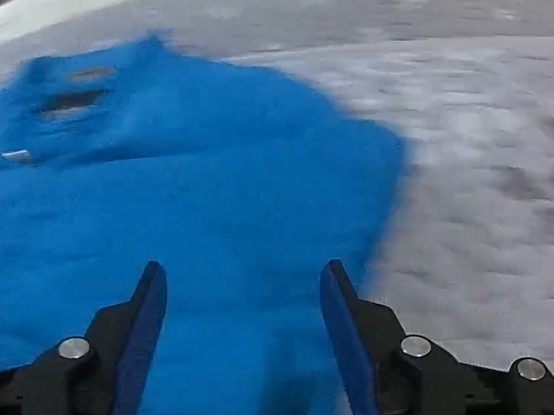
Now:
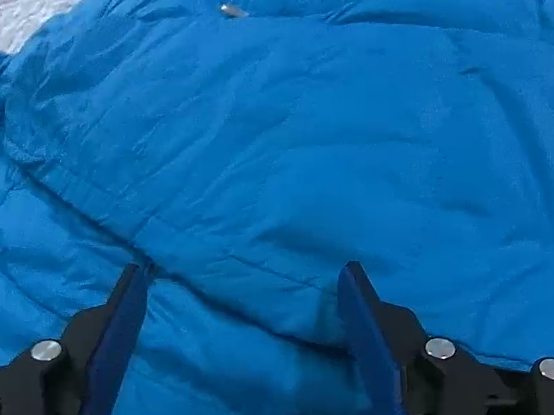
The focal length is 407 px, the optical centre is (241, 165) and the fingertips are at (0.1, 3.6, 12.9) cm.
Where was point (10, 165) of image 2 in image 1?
out of view
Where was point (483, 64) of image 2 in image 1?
[190, 181]
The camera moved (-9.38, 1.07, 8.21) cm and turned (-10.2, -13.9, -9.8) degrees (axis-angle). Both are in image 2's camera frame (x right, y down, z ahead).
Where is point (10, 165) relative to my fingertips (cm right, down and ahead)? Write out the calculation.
Match in image 1: out of view, so can't triangulate
Estimated depth ≈ 24.7 cm
Right of the camera ≈ -15.8 cm
Down from the camera ≈ 0.1 cm
Offset = (right, down, depth) - fingertips = (-15.8, 0.1, 24.7) - (0.1, 3.6, 12.9) = (-15.9, -3.5, 11.8) cm
Would the fingertips close on that exact spot? no
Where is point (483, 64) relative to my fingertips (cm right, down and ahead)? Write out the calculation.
Match in image 1: (190, 181)
Lens distortion: too large to triangulate
Estimated depth ≈ 15.5 cm
Right of the camera ≈ 10.9 cm
Down from the camera ≈ -4.5 cm
Offset = (right, down, depth) - fingertips = (10.9, -4.5, 15.5) - (0.1, 3.6, 12.9) = (10.8, -8.1, 2.6) cm
Would the fingertips close on that exact spot? no
